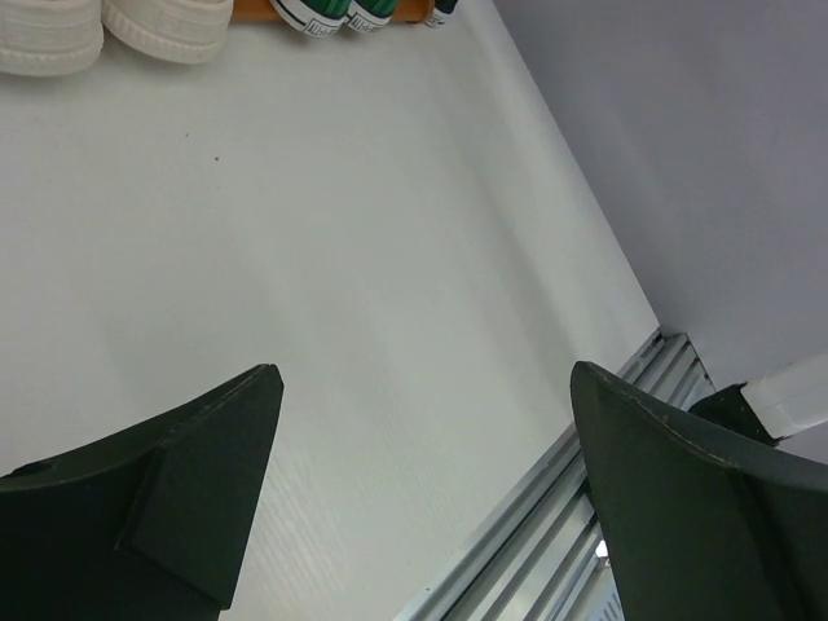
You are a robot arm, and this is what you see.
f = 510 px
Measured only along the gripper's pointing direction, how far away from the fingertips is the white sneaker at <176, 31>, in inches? 9.7 inches.
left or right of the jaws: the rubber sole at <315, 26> Left.
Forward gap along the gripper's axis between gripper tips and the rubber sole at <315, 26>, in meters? 0.364 meters.
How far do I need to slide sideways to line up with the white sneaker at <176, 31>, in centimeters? Left: 15.4 centimeters.
